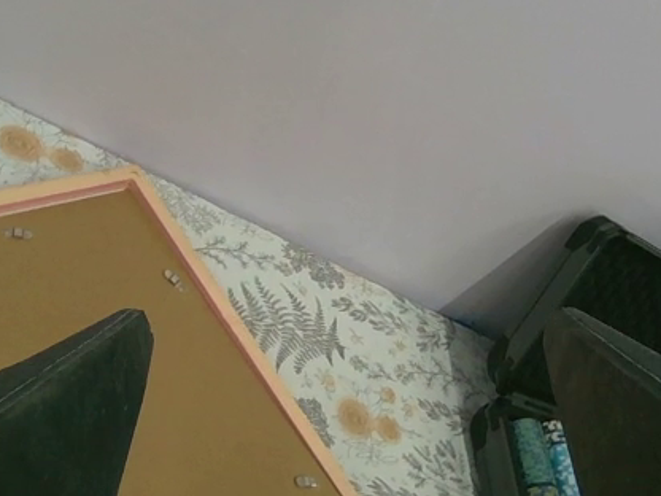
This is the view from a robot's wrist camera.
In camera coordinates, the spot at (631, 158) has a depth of 25.6in.
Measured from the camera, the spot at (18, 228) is 21.5in away.
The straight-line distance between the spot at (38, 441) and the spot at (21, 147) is 22.1in.
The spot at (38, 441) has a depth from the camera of 3.9in.
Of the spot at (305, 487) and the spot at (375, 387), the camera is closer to the spot at (305, 487).
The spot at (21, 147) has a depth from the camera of 23.6in.
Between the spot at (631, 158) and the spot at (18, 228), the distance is 21.8in.
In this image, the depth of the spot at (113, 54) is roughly 22.7in.
